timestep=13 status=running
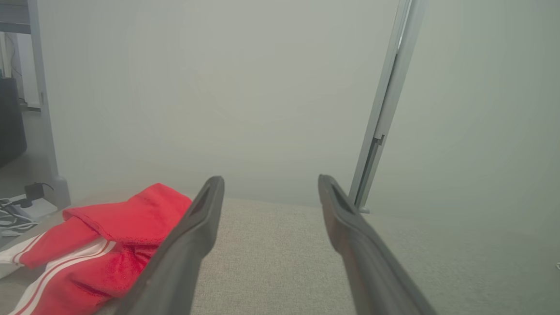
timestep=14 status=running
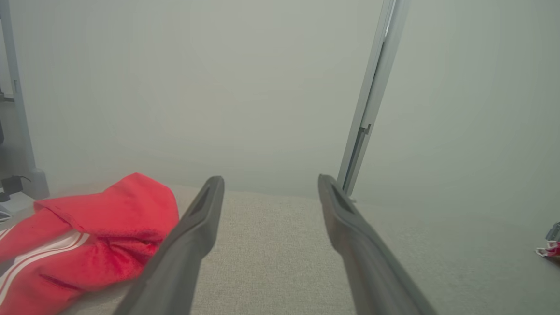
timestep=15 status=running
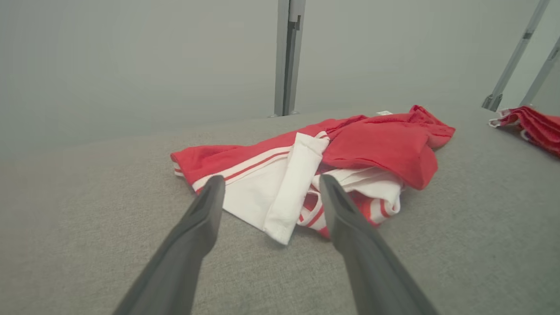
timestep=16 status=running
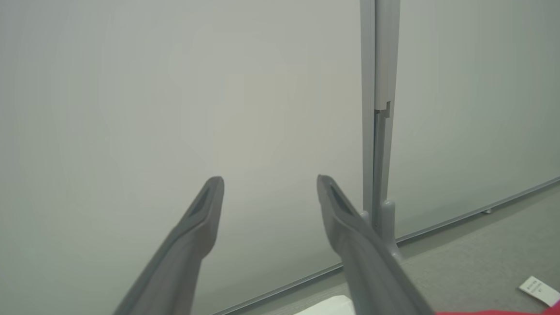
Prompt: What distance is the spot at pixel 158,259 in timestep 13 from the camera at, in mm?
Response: 63 mm

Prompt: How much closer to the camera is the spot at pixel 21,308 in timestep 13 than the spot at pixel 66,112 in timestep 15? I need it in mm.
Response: 324 mm

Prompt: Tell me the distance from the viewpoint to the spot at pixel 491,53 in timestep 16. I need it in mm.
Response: 483 mm

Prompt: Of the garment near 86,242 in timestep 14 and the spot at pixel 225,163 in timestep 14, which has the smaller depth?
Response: the garment near 86,242 in timestep 14

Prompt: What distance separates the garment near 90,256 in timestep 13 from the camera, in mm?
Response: 236 mm

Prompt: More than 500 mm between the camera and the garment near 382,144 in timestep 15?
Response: no

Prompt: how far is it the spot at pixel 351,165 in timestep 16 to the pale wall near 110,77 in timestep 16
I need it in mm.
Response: 444 mm

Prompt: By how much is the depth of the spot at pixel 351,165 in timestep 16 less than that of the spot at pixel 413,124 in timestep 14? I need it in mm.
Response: 256 mm

